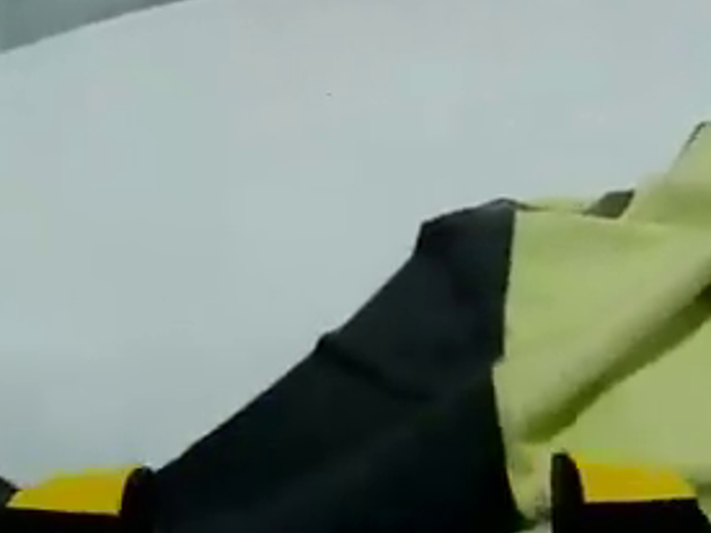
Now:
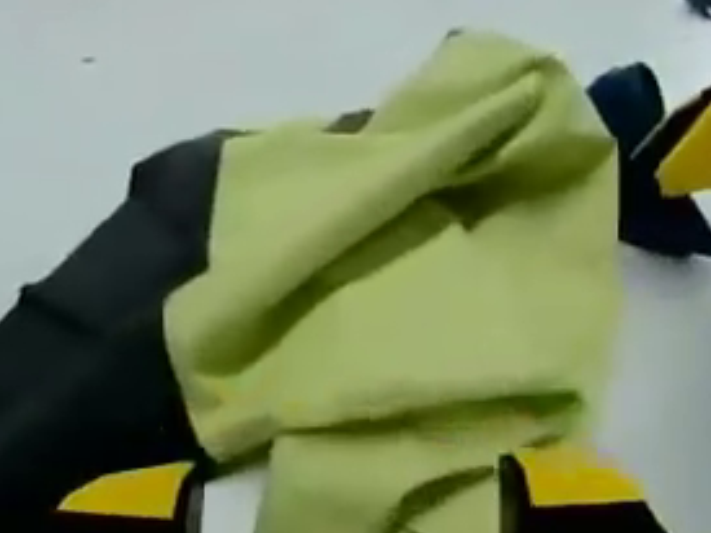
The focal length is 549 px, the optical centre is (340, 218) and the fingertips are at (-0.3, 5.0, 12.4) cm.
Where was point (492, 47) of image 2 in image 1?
out of view
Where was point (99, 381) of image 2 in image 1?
[420, 441]
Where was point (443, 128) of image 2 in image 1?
out of view
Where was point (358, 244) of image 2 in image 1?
[650, 334]
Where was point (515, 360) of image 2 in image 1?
out of view
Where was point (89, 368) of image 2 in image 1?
[408, 428]
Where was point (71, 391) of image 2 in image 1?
[391, 449]
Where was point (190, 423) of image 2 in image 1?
[509, 486]
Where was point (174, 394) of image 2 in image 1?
[497, 459]
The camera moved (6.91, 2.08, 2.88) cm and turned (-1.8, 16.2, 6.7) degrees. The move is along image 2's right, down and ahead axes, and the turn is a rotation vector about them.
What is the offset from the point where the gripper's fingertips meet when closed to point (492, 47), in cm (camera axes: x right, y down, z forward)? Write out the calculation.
Same point in image 1: out of view, so can't triangulate
Depth ≈ 28.4 cm
Right of the camera ≈ 8.4 cm
Down from the camera ≈ -9.4 cm
Offset = (right, down, depth) - fingertips = (8.4, -9.4, 28.4) - (-0.3, 5.0, 12.4) = (8.7, -14.4, 16.0) cm
Would the fingertips close on that exact spot? no
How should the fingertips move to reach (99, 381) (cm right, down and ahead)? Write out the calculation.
Same point in image 1: (420, 441)
Lens distortion: too large to triangulate
Depth ≈ 17.1 cm
Right of the camera ≈ -8.3 cm
Down from the camera ≈ 5.6 cm
Offset = (right, down, depth) - fingertips = (-8.3, 5.6, 17.1) - (-0.3, 5.0, 12.4) = (-8.0, 0.6, 4.7) cm
Would the fingertips close on that exact spot? no
